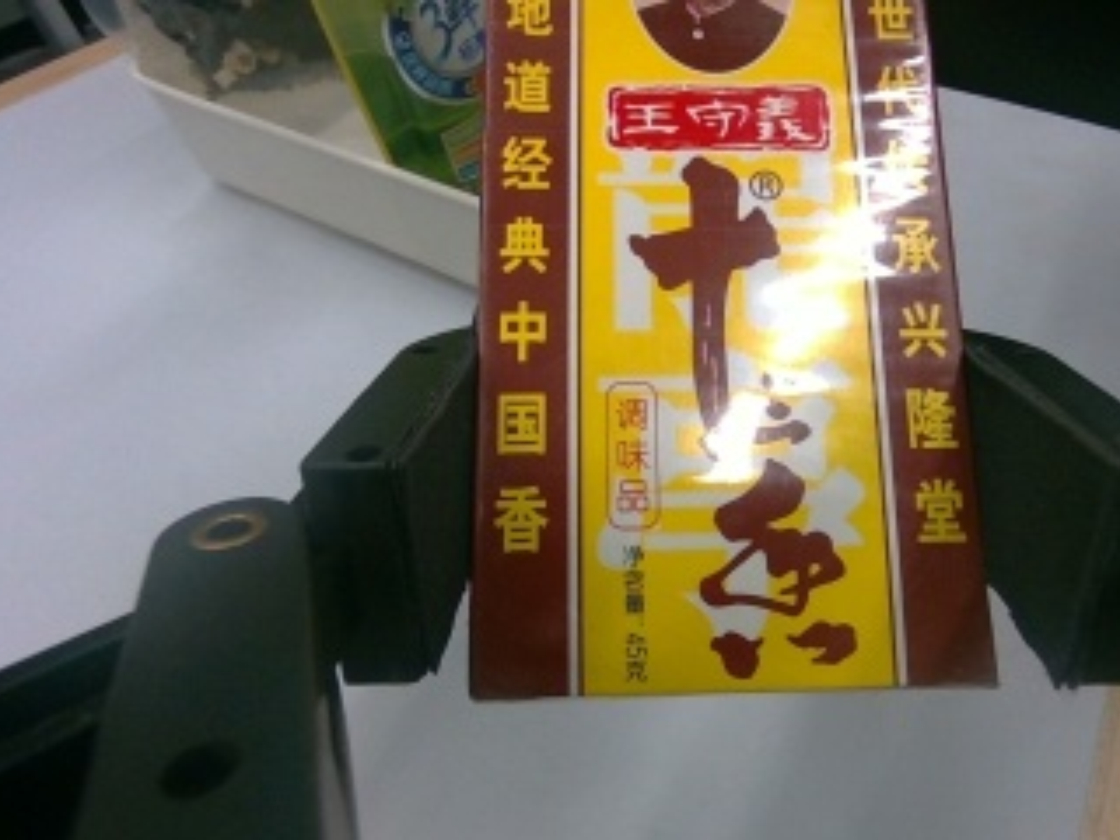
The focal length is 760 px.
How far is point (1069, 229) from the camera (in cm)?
29.5
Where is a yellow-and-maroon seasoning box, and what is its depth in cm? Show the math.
Location: (726, 547)
Edges: (481, 350), (960, 350)
Span in pixels = 960 - 481 = 479 px
True span ≈ 5.4 cm
Depth = focal length * true span / span in pixels = 760 * 5.4 / 479 = 8.6 cm
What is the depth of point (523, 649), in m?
0.077
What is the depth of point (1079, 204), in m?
0.304
